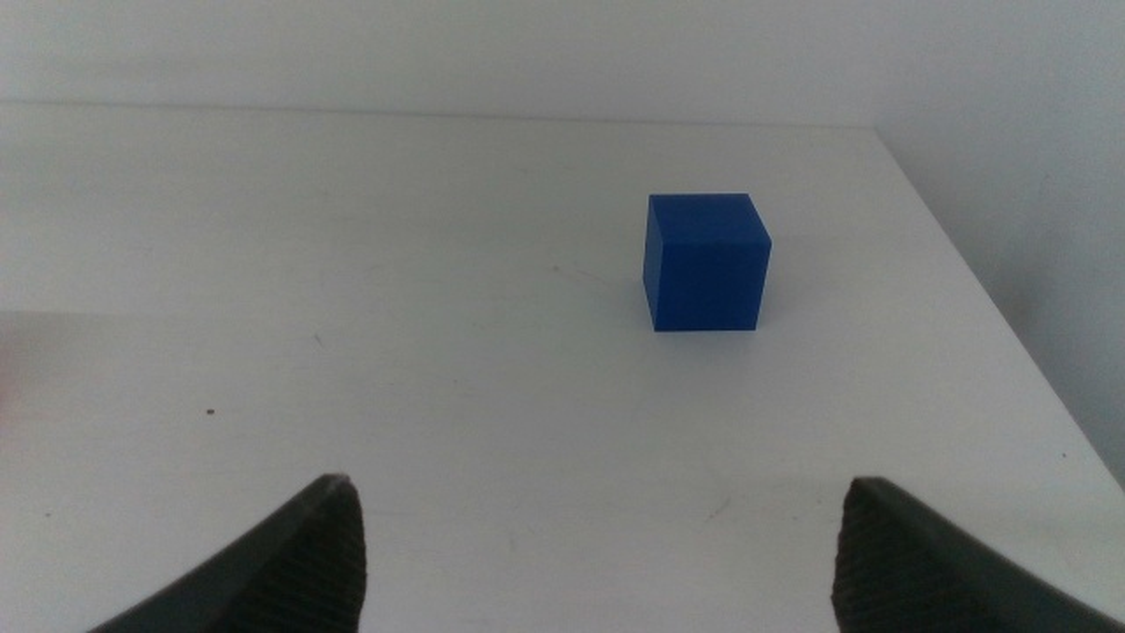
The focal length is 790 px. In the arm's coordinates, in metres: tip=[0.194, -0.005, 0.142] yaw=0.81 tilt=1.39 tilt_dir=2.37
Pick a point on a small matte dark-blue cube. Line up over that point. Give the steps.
Small matte dark-blue cube: pixel (709, 243)
Going straight down, the gripper lands: below the image
Offset right in the image ≈ 0.063 m
Offset up in the image ≈ 0.252 m
Image right, in the arm's axes = (cos(yaw), sin(yaw)) = (cos(0.81), sin(0.81)) = (0.689, 0.724)
Image up, in the arm's axes = (-sin(yaw), cos(yaw)) = (-0.724, 0.689)
Move = offset right · image right + offset up · image up = 0.063 · (0.689, 0.724) + 0.252 · (-0.724, 0.689) = (-0.139, 0.219) m
Target = tip + move = (0.194, -0.005) + (-0.139, 0.219) = (0.055, 0.214) m
Distance to move = √((-0.139)² + 0.219²) = 0.259 m
Lined up before moving (within 0.02 m)? 0.259 ≥ 0.02, so no
